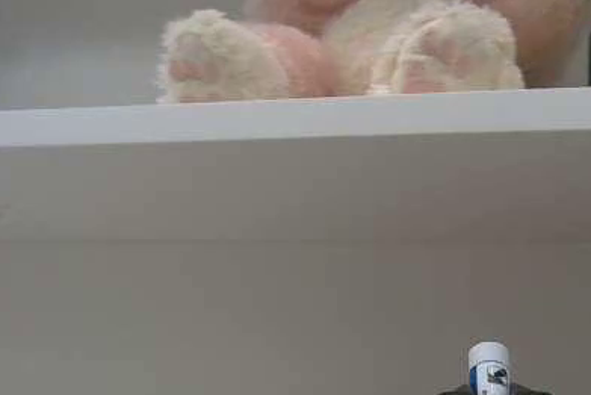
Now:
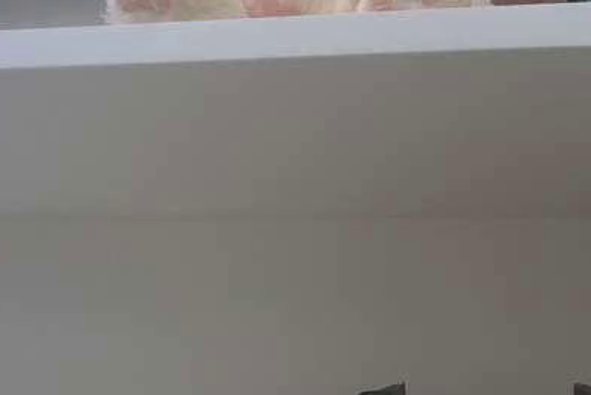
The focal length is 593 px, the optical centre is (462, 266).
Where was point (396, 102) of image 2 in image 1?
[429, 165]
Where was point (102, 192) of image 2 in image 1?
[146, 224]
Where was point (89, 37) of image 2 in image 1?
[150, 115]
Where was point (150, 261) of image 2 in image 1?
[190, 283]
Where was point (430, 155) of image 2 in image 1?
[458, 200]
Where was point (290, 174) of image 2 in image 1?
[325, 213]
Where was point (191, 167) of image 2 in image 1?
[232, 208]
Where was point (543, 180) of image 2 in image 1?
[565, 218]
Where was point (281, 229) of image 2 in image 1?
[313, 253]
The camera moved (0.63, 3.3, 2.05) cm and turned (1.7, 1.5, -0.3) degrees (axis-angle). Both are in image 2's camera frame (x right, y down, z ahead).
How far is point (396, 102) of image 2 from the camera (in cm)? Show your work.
Same point in image 1: (429, 165)
Lens distortion: small
With the camera's turn undone = (429, 165) rotated by (-1.7, -1.5, 0.3) degrees = (414, 183)
Disparity in y = 183 − 102 = 81 px
Pixels from centre = 183 − 266 = -83 px
Depth = (focal length × move down − pixels from centre × move ahead) / disparity = (593 × 3.3 − (-83) × 2.05) / 81 = (1956.9 − (-170.15)) / 81 = 2127.05 / 81 = 26.3 cm
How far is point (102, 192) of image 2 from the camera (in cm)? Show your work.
Same point in image 1: (146, 224)
Lens distortion: small
With the camera's turn undone = (146, 224) rotated by (-1.7, -1.5, 0.3) degrees = (127, 239)
Disparity in y = 239 − 192 = 47 px
Pixels from centre = 239 − 266 = -27 px
Depth = (focal length × move down − pixels from centre × move ahead) / disparity = (593 × 3.3 − (-27) × 2.05) / 47 = (1956.9 − (-55.35)) / 47 = 2012.25 / 47 = 42.8 cm
